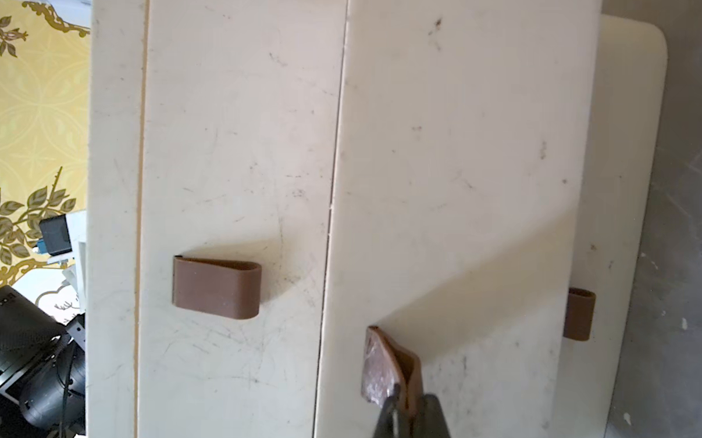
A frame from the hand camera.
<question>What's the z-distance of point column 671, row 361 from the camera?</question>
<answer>Point column 671, row 361 is at a depth of 6.2 in.</answer>
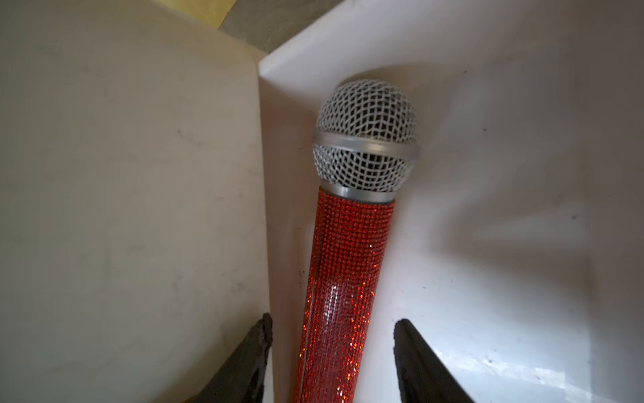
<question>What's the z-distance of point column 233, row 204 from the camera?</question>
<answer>Point column 233, row 204 is at a depth of 3.9 in.</answer>
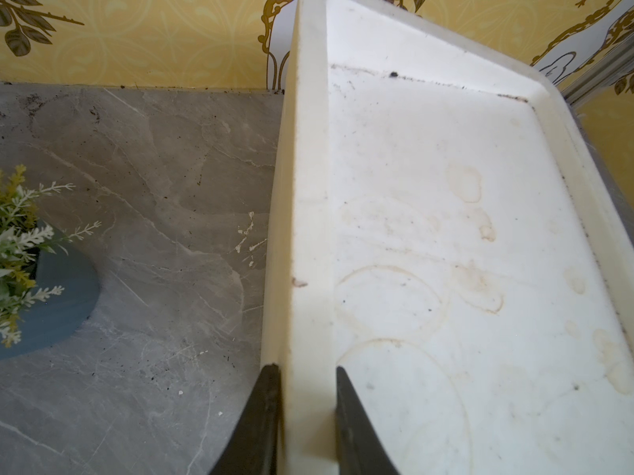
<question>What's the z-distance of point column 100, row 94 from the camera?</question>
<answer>Point column 100, row 94 is at a depth of 14.5 in.</answer>
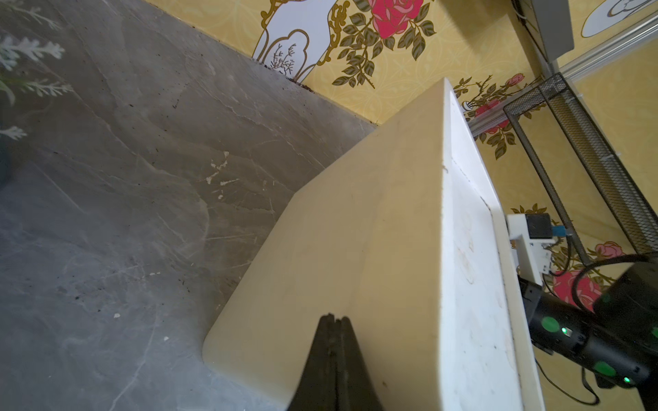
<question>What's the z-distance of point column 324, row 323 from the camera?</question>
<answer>Point column 324, row 323 is at a depth of 3.4 in.</answer>
